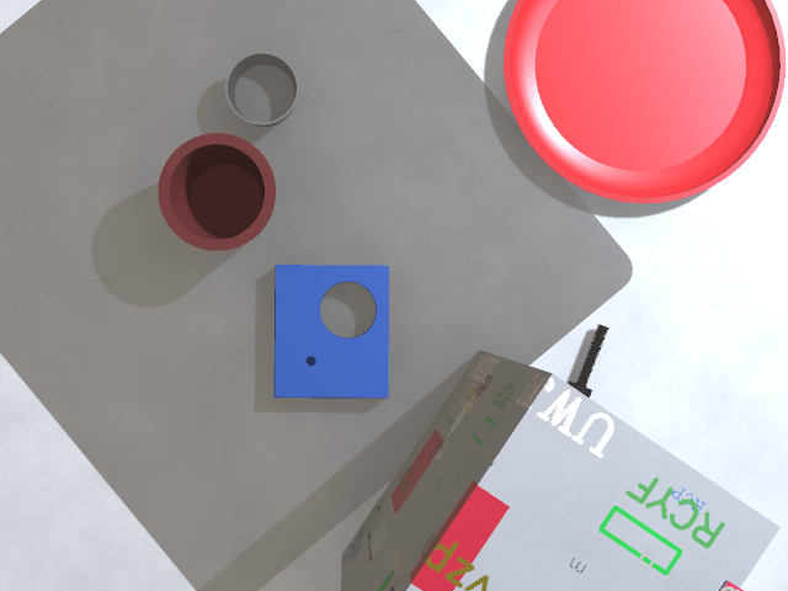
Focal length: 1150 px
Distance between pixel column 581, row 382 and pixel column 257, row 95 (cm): 20 centimeters
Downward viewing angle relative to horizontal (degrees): 88°
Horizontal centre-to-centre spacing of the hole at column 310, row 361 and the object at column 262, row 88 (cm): 13 centimeters
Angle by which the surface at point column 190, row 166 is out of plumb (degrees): 6°
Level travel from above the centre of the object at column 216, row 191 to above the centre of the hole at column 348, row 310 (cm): 8 centimeters
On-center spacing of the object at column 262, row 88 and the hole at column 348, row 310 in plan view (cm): 11 centimeters
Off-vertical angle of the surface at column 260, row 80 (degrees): 90°
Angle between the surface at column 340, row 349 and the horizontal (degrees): 0°
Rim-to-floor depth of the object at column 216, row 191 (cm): 4 centimeters
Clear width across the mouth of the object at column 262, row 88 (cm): 3 centimeters
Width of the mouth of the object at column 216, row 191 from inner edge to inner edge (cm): 4 centimeters
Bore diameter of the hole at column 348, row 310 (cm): 3 centimeters
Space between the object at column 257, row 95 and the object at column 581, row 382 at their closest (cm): 17 centimeters
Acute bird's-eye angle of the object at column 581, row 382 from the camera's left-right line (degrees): 69°
